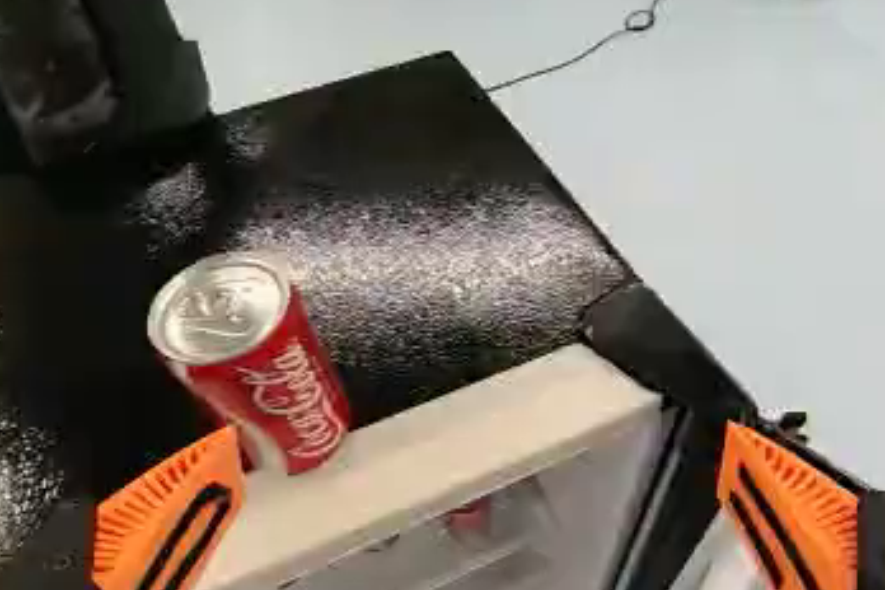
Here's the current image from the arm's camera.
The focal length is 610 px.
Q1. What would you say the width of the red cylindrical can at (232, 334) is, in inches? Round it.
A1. My estimate is 2 in.

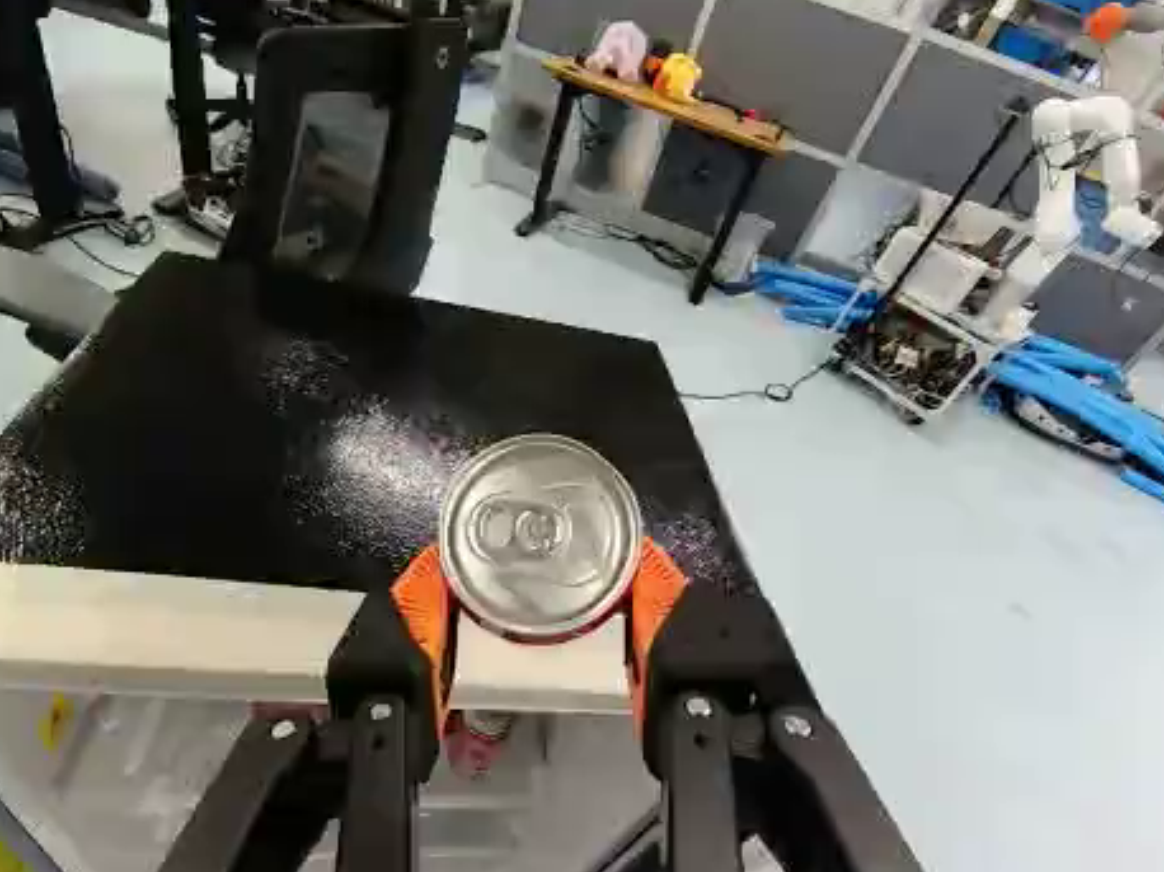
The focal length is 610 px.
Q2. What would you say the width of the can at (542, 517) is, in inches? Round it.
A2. My estimate is 2 in.

